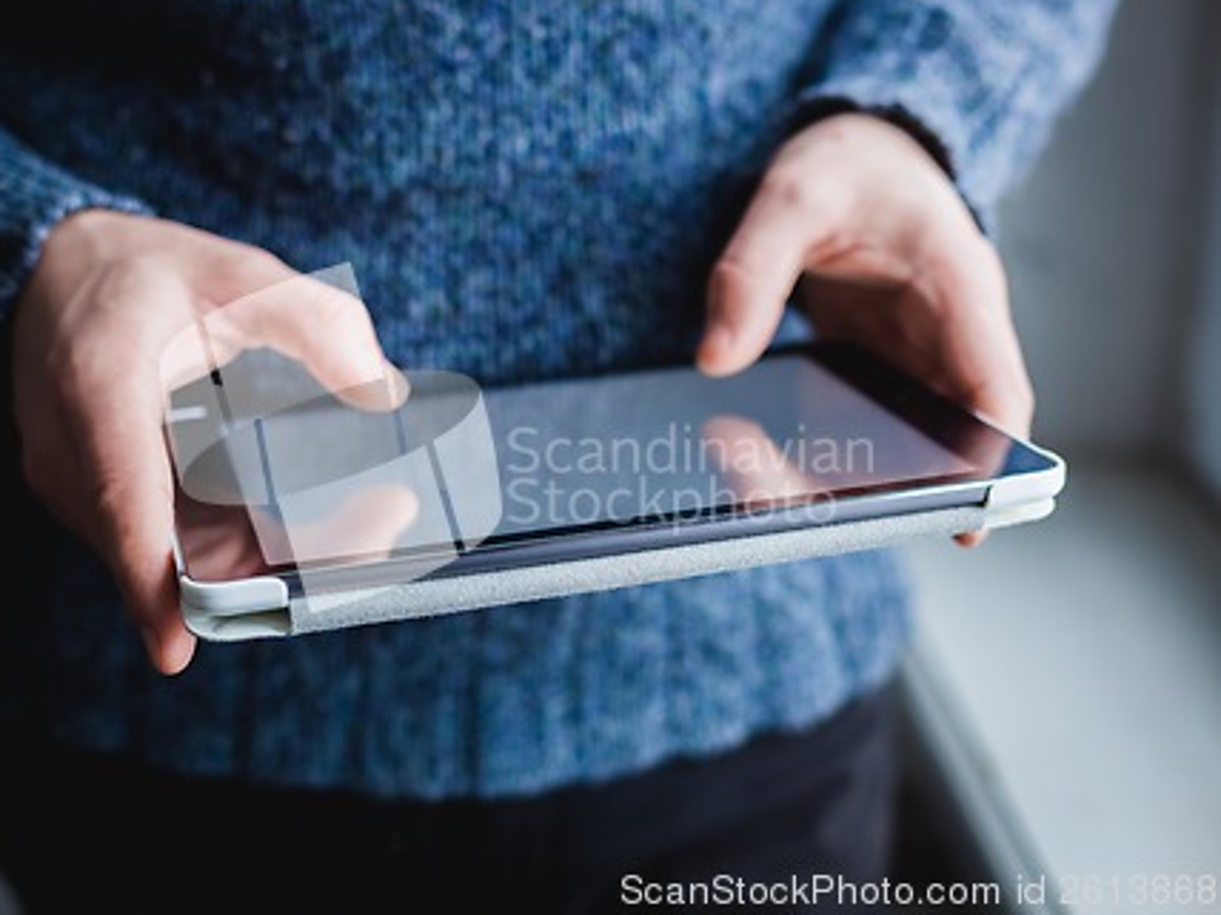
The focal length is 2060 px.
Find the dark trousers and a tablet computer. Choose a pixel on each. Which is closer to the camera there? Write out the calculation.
Dark trousers: pixel (440, 848), depth ≈ 73.2 cm
Tablet computer: pixel (563, 483), depth ≈ 64.1 cm
Compare the depths: 64.1 < 73.2
Closer to the camera: tablet computer
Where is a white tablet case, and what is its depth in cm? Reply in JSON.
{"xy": [574, 580], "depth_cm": 58.0}
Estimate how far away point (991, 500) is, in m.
0.61
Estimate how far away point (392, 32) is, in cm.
67.0
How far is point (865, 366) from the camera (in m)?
0.72
